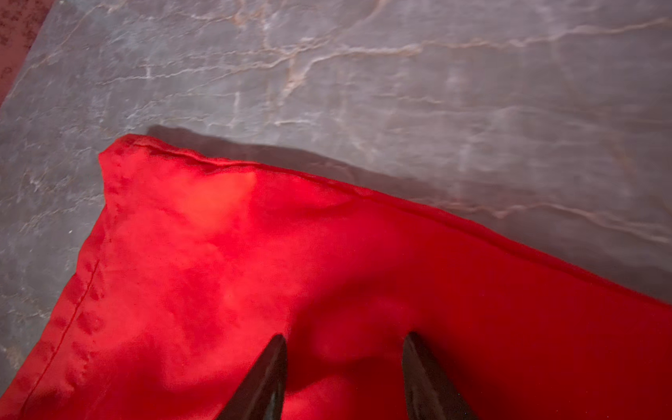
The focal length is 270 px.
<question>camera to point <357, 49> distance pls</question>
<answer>5.4 in</answer>
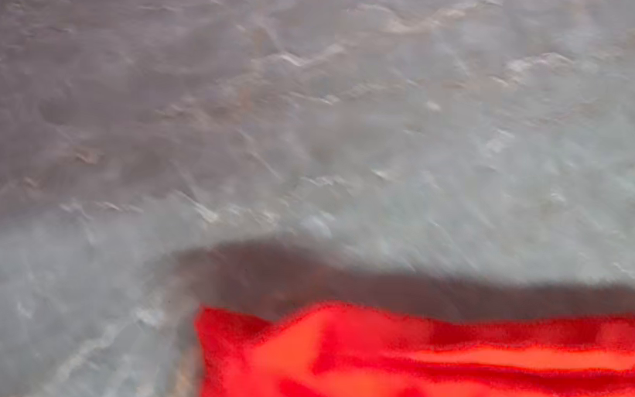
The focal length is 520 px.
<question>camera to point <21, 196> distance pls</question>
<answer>9.2 in</answer>
